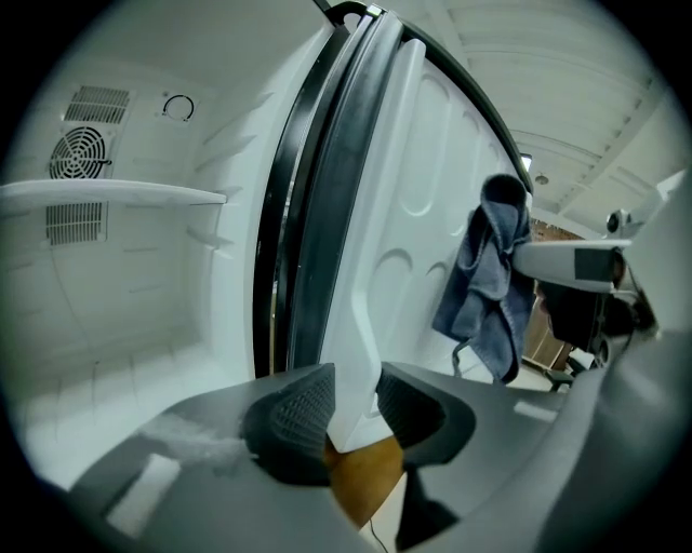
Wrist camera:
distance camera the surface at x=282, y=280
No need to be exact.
10 centimeters.
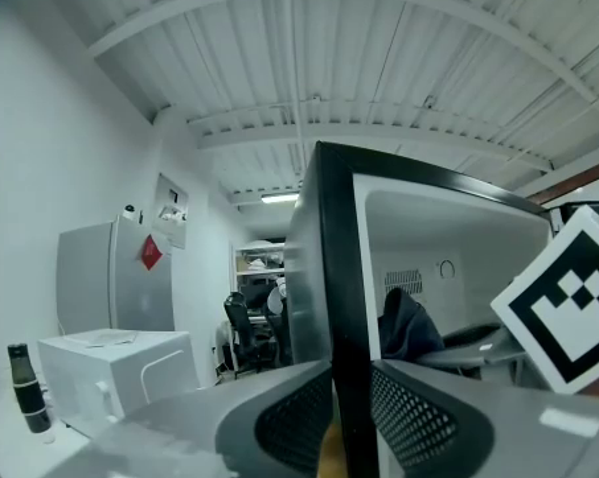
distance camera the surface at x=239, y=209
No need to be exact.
421 centimeters.
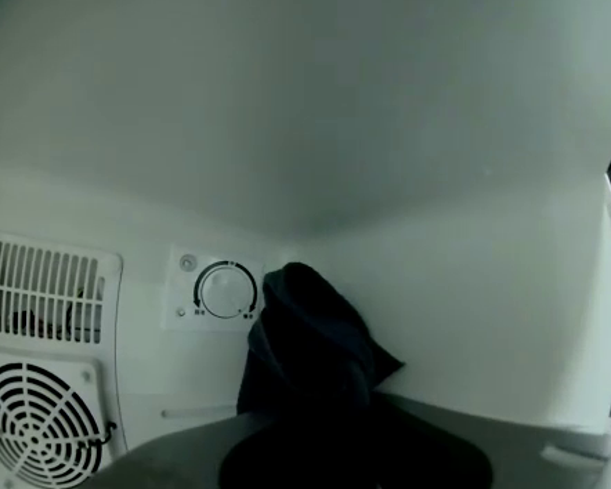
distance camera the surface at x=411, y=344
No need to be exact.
9 centimeters.
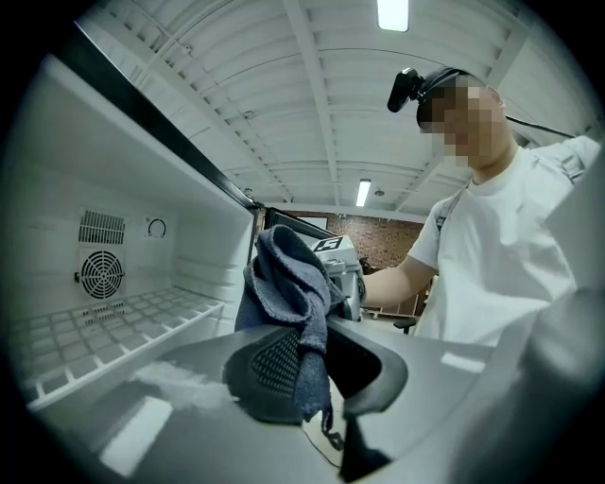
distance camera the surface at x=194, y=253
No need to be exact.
27 centimeters.
